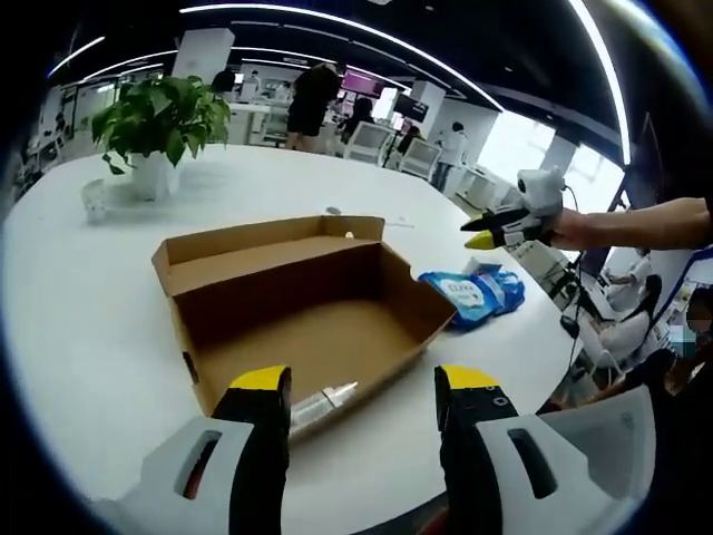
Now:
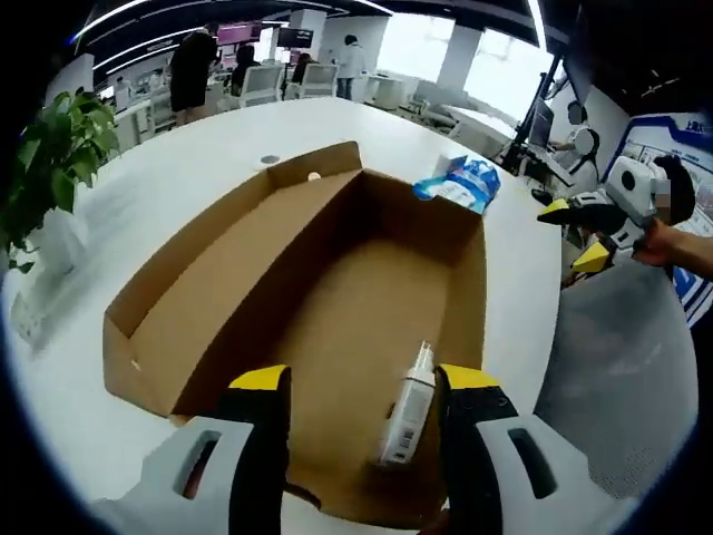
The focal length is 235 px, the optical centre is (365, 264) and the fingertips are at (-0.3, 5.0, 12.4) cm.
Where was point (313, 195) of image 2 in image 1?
[333, 245]
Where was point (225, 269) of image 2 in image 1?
[251, 260]
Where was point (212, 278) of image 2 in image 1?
[240, 261]
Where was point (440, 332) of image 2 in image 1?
[374, 384]
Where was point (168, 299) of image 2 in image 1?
[206, 261]
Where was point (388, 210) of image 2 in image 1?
[388, 280]
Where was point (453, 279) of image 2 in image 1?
[415, 353]
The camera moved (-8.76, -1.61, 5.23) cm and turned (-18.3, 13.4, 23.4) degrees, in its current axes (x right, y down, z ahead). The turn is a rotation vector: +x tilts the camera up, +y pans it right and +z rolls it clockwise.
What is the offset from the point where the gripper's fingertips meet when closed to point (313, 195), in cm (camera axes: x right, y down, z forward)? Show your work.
Same point in image 1: (333, 245)
Lens distortion: small
With the camera's turn undone = (333, 245) rotated by (18.3, -13.4, -23.4) degrees = (248, 192)
Shift in x = 248 - 313 = -65 px
Pixels from centre = 248 - 365 = -117 px
Depth = (focal length × move right - pixels from centre × move ahead) / shift = (235 × (-8.76) - (-117) × 5.23) / (-65) = (-2058.6 - (-611.91)) / (-65) = -1446.69 / (-65) = 22.3 cm
Right of the camera ≈ -5.2 cm
Down from the camera ≈ -6.9 cm
Offset = (right, down, depth) - fingertips = (-5.2, -6.9, 22.3) - (-0.3, 5.0, 12.4) = (-4.9, -11.9, 9.9) cm
Would closing now pinch that exact spot? no
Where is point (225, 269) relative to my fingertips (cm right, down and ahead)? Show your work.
Same point in image 1: (251, 260)
Lens distortion: large, but it mostly cancels out here
With the camera's turn undone = (251, 260) rotated by (18.3, -13.4, -23.4) degrees = (163, 246)
Shift in x = 163 - 225 = -62 px
Pixels from centre = 163 - 365 = -202 px
Depth = (focal length × move right - pixels from centre × move ahead) / shift = (235 × (-8.76) - (-202) × 5.23) / (-62) = (-2058.6 - (-1056.46)) / (-62) = -1002.14 / (-62) = 16.2 cm
Right of the camera ≈ -11.0 cm
Down from the camera ≈ 0.3 cm
Offset = (right, down, depth) - fingertips = (-11.0, 0.3, 16.2) - (-0.3, 5.0, 12.4) = (-10.7, -4.7, 3.8) cm
Would closing now pinch that exact spot? no
